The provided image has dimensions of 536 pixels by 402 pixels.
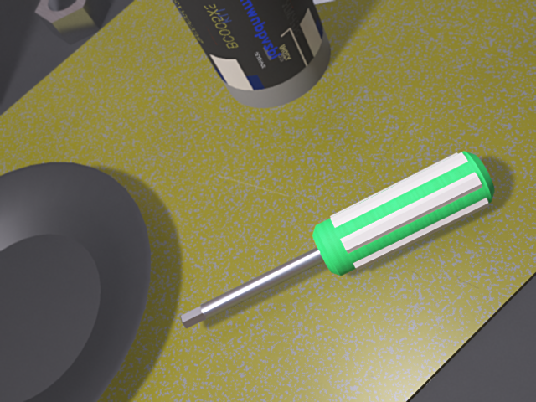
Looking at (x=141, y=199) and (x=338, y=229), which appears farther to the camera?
(x=141, y=199)

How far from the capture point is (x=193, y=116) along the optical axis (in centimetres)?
37.4

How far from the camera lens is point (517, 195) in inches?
11.27

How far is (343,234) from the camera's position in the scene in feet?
0.911

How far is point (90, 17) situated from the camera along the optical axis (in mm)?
438

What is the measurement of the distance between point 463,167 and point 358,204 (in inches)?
1.73

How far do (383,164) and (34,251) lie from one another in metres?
0.184

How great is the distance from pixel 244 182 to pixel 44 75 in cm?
18.2

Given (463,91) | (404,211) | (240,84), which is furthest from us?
(240,84)

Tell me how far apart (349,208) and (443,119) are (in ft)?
0.235

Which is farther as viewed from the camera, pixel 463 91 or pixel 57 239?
pixel 57 239

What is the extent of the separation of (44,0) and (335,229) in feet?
0.919

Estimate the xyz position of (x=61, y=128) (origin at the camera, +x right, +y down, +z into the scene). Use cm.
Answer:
(-12.1, -4.3, 40.7)

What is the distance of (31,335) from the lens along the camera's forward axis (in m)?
0.332

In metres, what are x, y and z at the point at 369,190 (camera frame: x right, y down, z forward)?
(0.046, -0.005, 0.312)

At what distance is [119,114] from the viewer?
396 millimetres

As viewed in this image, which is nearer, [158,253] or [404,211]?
[404,211]

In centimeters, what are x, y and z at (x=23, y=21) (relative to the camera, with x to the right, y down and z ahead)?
(-17.0, -12.5, 48.3)

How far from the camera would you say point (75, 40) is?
0.449 m

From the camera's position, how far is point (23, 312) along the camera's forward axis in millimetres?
341

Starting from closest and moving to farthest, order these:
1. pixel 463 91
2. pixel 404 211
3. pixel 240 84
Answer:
pixel 404 211
pixel 463 91
pixel 240 84

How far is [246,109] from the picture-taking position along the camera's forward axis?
14.32 inches

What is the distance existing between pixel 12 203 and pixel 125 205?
76mm
